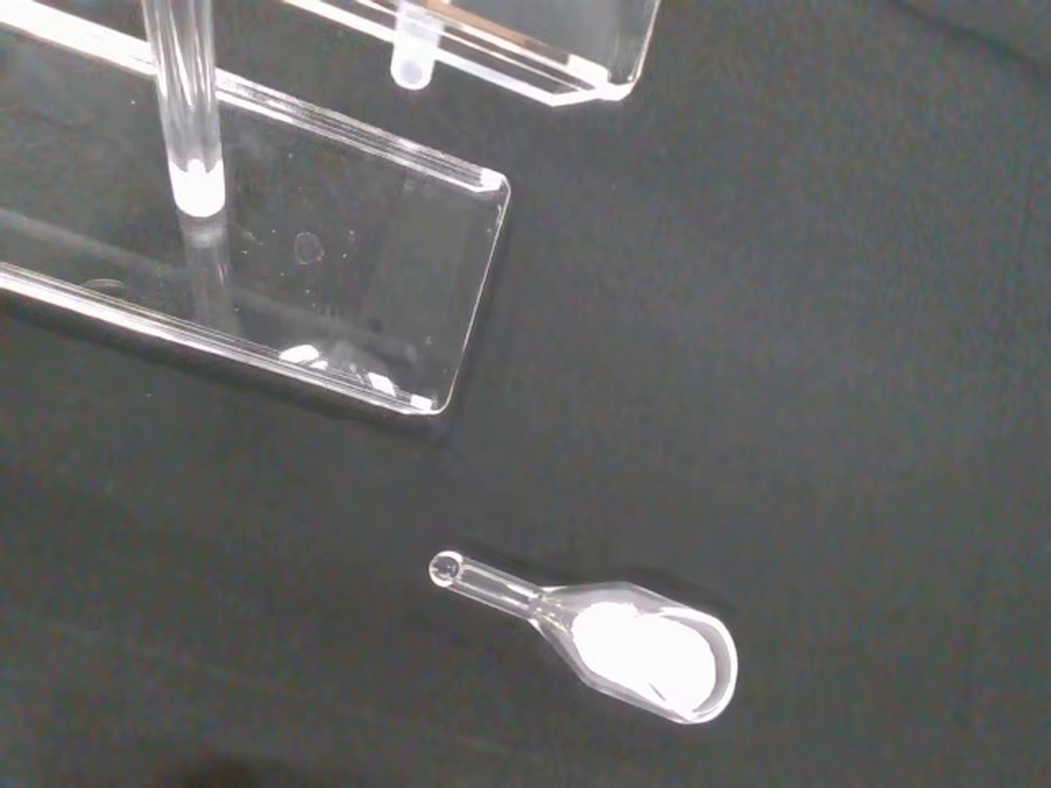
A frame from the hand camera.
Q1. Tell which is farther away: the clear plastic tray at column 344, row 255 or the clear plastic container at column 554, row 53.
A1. The clear plastic tray

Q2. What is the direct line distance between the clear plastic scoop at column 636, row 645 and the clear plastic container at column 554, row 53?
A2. Around 21.3 centimeters

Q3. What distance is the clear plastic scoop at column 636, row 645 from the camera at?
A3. Around 33.0 centimeters

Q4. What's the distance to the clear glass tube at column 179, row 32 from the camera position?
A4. Around 24.8 centimeters

